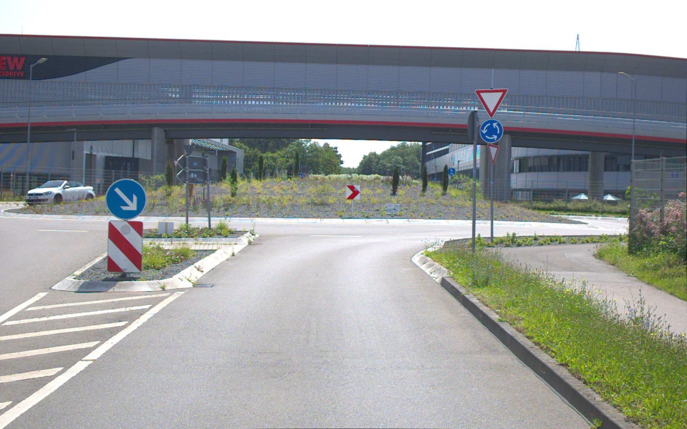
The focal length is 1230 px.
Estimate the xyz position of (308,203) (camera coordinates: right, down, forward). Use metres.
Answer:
(-1.27, -0.25, 46.92)

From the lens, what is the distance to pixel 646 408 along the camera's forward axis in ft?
25.5

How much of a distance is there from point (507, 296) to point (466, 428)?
705 cm

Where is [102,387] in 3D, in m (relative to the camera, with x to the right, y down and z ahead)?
(-1.80, 1.33, 9.23)

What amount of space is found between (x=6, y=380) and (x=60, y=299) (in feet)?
21.4

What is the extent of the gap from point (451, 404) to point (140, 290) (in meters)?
9.49

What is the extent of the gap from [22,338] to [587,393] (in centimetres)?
593

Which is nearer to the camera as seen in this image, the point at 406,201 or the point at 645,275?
the point at 645,275

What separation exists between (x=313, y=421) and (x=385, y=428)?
478 mm

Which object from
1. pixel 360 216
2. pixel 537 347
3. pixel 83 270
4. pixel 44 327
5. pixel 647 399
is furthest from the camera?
pixel 360 216

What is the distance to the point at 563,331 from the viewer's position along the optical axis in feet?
36.7

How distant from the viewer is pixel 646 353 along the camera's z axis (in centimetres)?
896

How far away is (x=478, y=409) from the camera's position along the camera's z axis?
8451 millimetres

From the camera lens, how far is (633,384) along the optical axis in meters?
8.31

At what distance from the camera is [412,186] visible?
55.6m

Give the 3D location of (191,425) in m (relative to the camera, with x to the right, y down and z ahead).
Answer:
(-0.93, 1.33, 7.62)

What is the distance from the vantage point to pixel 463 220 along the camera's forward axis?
142ft

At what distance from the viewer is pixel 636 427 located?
7255 mm

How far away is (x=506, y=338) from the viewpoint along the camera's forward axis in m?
12.2

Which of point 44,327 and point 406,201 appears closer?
point 44,327

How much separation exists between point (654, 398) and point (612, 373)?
3.45 ft

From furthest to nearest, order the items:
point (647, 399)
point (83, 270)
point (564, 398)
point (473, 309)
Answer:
1. point (83, 270)
2. point (473, 309)
3. point (564, 398)
4. point (647, 399)
